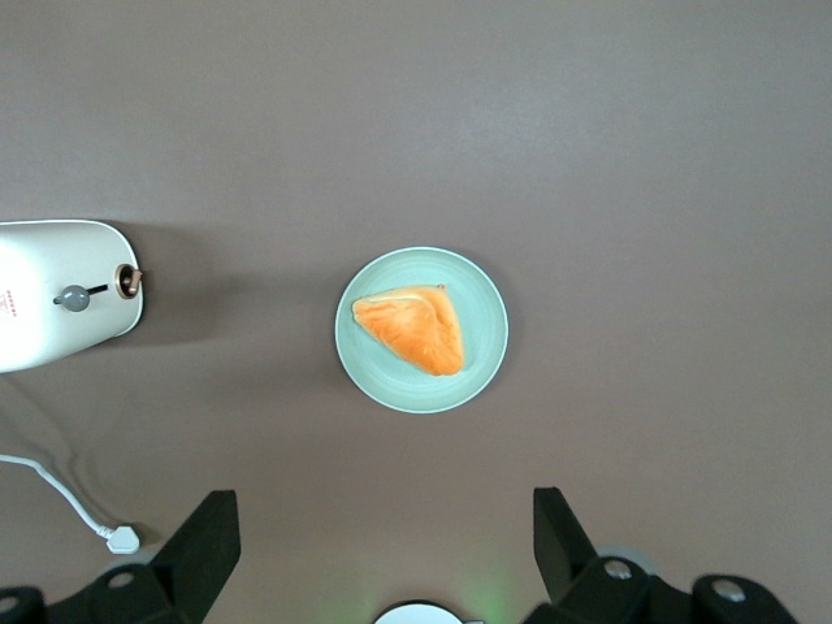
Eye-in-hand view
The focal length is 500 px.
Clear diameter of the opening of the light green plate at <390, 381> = 0.184 m
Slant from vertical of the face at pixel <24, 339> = 80 degrees
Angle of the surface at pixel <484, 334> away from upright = 80 degrees
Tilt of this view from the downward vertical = 13 degrees
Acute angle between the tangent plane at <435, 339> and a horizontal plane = 25 degrees
